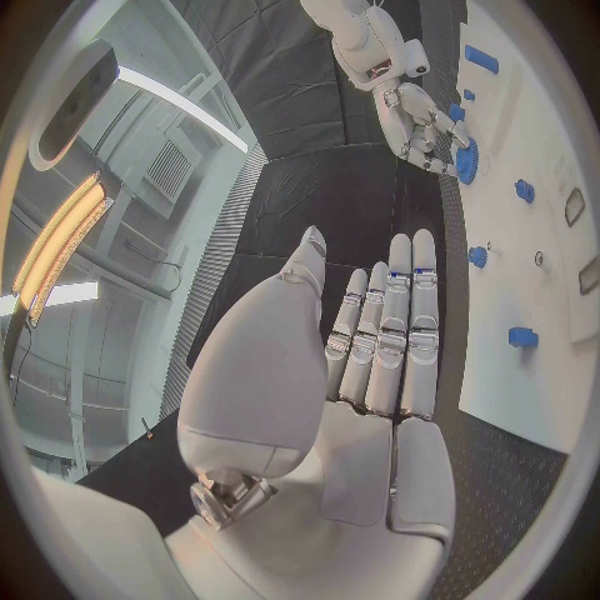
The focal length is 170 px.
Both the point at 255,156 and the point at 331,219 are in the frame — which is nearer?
the point at 331,219

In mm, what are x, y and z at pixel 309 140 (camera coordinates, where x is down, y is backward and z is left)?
(-958, -1042, -49)

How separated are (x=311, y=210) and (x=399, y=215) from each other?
0.486 m

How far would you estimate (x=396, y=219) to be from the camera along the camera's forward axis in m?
0.729

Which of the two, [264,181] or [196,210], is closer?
[264,181]

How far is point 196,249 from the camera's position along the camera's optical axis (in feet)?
4.982

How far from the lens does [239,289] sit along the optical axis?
1047 millimetres

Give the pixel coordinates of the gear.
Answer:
(466,164)

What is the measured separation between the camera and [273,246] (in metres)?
1.001

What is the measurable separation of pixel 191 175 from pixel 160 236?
0.844 metres

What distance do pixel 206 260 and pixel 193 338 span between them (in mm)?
551

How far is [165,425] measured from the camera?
53.0 cm

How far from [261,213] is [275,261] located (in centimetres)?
35.7

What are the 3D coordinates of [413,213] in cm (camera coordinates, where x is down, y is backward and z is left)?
(-35.8, -70.0, -55.1)

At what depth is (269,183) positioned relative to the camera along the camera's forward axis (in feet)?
3.756

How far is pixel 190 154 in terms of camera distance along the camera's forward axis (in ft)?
5.252

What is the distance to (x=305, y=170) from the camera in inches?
40.87
